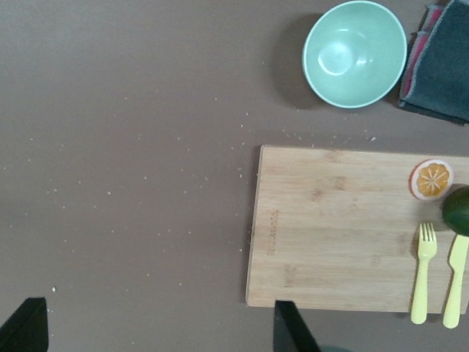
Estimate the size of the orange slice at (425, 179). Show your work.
Actual size ≈ 5.7 cm
Edge pixels: (410, 179), (452, 179)
Size in the image = 452 - 410 = 42 px
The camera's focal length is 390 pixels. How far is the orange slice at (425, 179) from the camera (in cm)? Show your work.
Distance from the camera = focal length * actual size / size in the image = 390 * 5.7 / 42 = 52.9 cm
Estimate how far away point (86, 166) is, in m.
0.526
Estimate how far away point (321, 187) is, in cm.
51.9
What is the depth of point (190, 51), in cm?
49.1
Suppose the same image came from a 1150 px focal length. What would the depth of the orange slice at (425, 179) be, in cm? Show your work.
Distance from the camera = focal length * actual size / size in the image = 1150 * 5.7 / 42 = 156.1 cm
